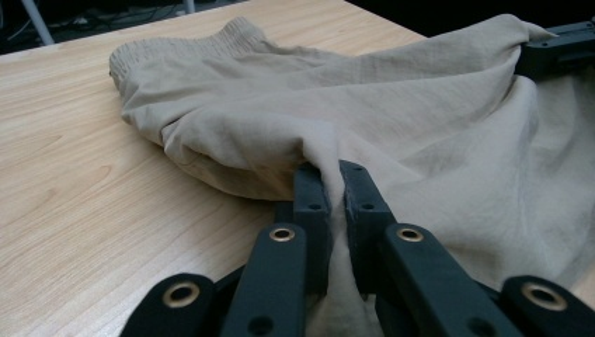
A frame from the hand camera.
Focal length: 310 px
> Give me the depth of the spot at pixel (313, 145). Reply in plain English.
It's about 9.8 cm away.
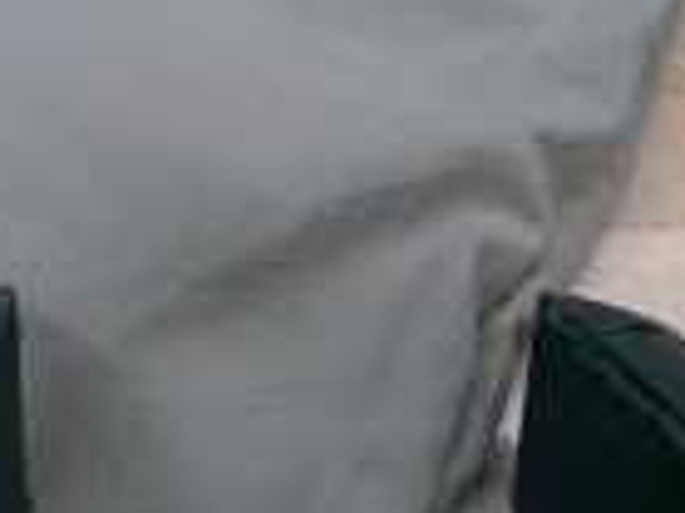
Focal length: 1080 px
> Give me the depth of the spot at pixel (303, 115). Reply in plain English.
It's about 11.5 cm away.
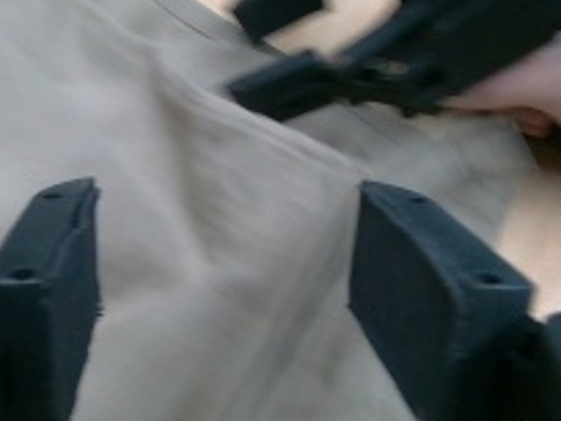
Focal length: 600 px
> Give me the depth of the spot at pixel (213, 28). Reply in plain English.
It's about 28.5 cm away.
